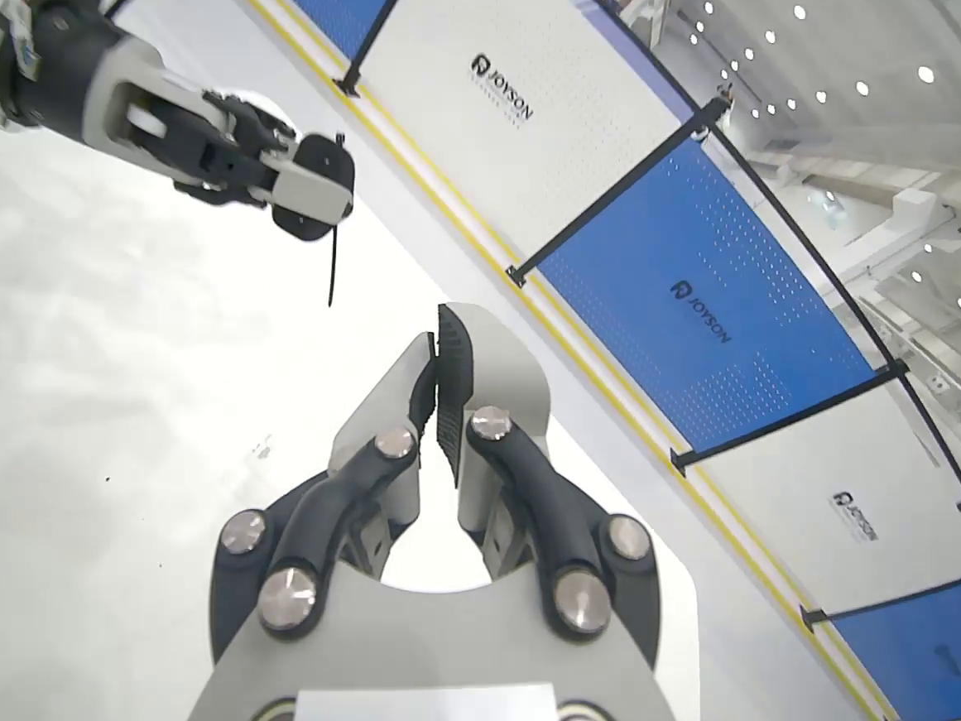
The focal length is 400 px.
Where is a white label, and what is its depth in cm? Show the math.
Position in the image: (518, 715)
Endpoints: (295, 715), (557, 715)
Size in pixels = 557 - 295 = 262 px
Real size ≈ 3.1 cm
Depth = focal length * real size / size in pixels = 400 * 3.1 / 262 = 4.7 cm
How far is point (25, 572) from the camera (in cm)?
18.5
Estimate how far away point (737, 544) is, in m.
2.15
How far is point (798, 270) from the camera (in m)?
1.67
